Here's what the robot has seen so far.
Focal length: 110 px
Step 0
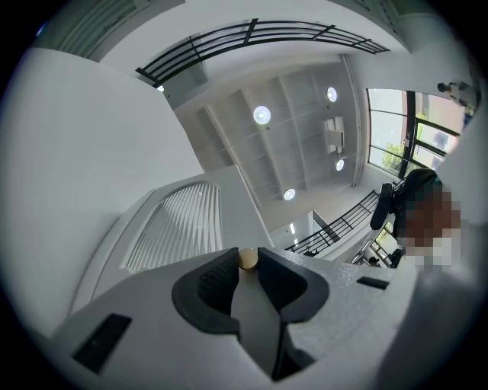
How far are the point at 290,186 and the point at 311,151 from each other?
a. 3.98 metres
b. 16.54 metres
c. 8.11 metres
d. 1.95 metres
d. 1.95 metres
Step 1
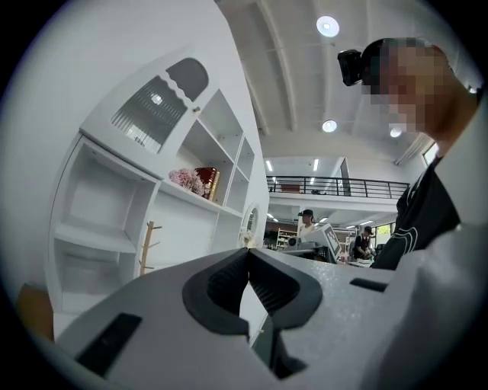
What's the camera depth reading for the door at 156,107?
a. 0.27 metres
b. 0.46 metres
a. 0.27 metres
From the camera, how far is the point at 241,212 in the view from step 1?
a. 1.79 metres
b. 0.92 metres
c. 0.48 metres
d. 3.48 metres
b. 0.92 metres
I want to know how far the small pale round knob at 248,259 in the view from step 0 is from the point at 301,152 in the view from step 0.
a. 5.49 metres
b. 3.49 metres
a. 5.49 metres
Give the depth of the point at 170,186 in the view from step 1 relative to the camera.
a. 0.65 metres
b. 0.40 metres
b. 0.40 metres
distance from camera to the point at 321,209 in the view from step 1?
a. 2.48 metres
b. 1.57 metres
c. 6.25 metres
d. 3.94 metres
d. 3.94 metres
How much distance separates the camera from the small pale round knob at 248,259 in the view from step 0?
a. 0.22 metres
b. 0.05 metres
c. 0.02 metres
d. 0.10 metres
d. 0.10 metres
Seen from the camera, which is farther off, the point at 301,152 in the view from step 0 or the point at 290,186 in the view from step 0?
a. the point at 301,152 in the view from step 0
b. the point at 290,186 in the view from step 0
b. the point at 290,186 in the view from step 0
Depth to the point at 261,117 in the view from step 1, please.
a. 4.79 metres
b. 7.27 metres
a. 4.79 metres
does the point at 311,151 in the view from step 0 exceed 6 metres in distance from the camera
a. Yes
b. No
b. No
